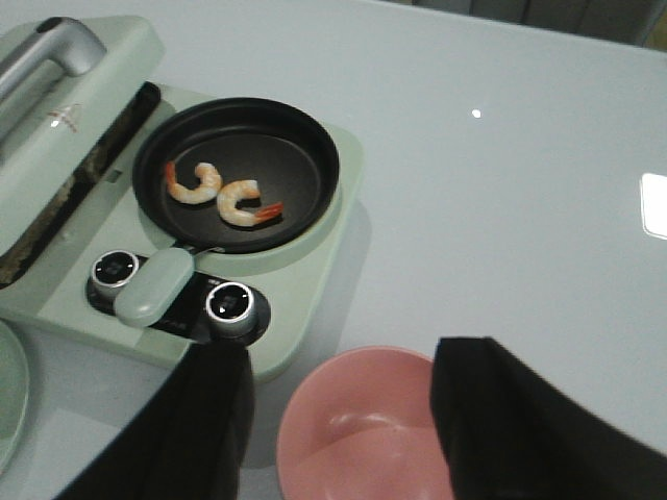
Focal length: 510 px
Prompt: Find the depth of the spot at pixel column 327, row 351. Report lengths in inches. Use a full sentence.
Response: In camera coordinates, the spot at pixel column 327, row 351 has a depth of 15.9in.

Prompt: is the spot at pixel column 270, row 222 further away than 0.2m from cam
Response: yes

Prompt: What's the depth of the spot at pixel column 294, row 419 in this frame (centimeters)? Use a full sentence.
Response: Seen from the camera, the spot at pixel column 294, row 419 lies at a depth of 33.2cm.

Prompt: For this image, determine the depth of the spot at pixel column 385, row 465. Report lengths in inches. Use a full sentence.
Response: From where the picture was taken, the spot at pixel column 385, row 465 is about 13.5in away.

